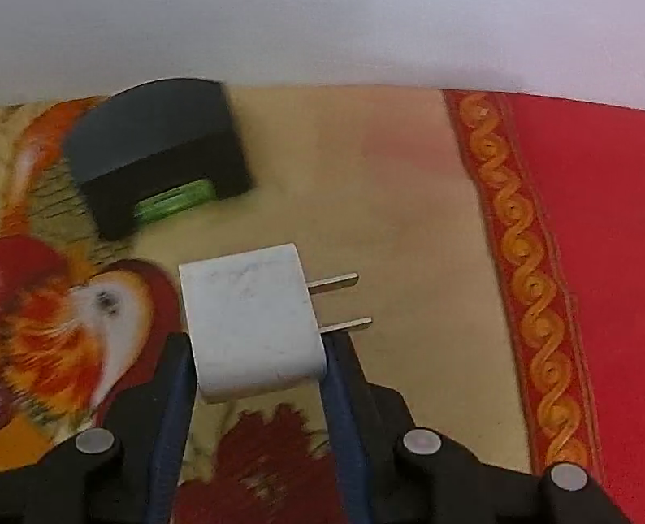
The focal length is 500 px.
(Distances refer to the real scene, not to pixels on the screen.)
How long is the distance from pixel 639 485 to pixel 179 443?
0.17 metres

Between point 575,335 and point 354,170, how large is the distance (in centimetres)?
11.0

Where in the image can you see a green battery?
(175, 201)

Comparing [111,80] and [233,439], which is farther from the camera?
[111,80]

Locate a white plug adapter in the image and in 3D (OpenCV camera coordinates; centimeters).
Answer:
[248,320], at (-1.7, 1.4, 11.4)

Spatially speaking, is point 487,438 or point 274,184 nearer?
point 487,438

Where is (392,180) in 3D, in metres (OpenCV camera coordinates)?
(0.028, -0.032, 0.196)

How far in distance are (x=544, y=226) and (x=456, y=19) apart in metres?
0.09

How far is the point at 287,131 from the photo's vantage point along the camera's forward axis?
0.20 meters

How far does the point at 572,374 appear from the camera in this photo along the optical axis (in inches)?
6.54

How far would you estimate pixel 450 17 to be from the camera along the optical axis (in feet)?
0.60

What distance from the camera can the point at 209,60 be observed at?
199 millimetres

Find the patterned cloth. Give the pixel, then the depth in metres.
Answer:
[408, 192], 0.195 metres

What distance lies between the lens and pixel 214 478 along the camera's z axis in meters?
0.15

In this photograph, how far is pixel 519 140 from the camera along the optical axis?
208 mm

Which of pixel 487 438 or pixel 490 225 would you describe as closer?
pixel 487 438

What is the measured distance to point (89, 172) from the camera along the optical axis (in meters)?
0.16

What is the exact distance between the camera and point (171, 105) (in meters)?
0.16

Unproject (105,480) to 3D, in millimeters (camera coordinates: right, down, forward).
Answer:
(-33, 35, 68)

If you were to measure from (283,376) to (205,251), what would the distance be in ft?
0.28
